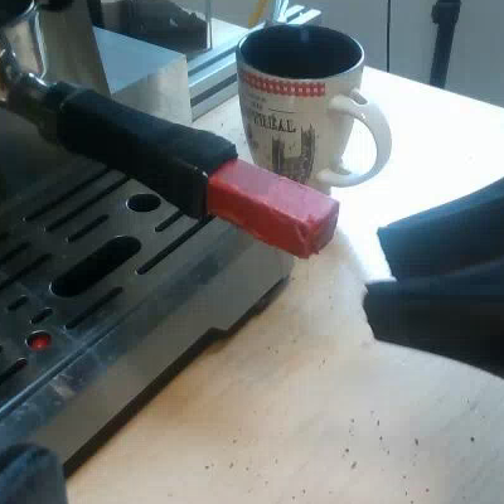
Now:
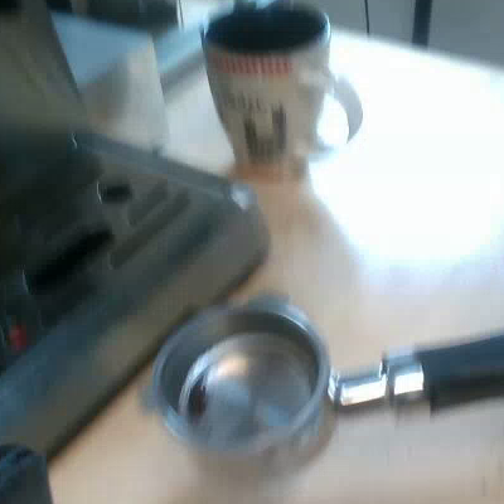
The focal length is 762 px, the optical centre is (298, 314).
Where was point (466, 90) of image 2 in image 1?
[490, 127]
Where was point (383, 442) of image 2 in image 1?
[402, 472]
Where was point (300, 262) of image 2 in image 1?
[321, 285]
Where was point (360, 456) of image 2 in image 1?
[378, 485]
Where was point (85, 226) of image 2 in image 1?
[109, 229]
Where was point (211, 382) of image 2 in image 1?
moved
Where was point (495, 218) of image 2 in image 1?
out of view
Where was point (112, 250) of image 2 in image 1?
[138, 259]
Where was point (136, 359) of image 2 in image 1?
[154, 371]
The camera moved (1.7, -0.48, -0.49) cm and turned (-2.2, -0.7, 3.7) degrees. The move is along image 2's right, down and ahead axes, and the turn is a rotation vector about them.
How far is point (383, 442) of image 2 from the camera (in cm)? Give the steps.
Same point in image 1: (402, 472)
Lens distortion: small
With the camera's turn undone = (402, 472) rotated by (2.2, 0.7, -3.7) degrees = (420, 435)
Parallax in x = 420 - 383 = 37 px
Pixels from centre = 420 - 298 = 122 px
Depth = (focal length × move right - pixels from centre × move ahead) / parallax = (762 × 1.7 - 122 × (-0.49)) / 37 = (1295.4 - (-59.78)) / 37 = 1355.18 / 37 = 36.6 cm
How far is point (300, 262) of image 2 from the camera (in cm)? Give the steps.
Same point in image 1: (321, 285)
Lens distortion: small
With the camera's turn undone = (321, 285) rotated by (2.2, 0.7, -3.7) degrees = (328, 254)
Parallax in x = 328 - 300 = 28 px
Pixels from centre = 328 - 298 = 30 px
Depth = (focal length × move right - pixels from centre × move ahead) / parallax = (762 × 1.7 - 30 × (-0.49)) / 28 = (1295.4 - (-14.7)) / 28 = 1310.1 / 28 = 46.8 cm
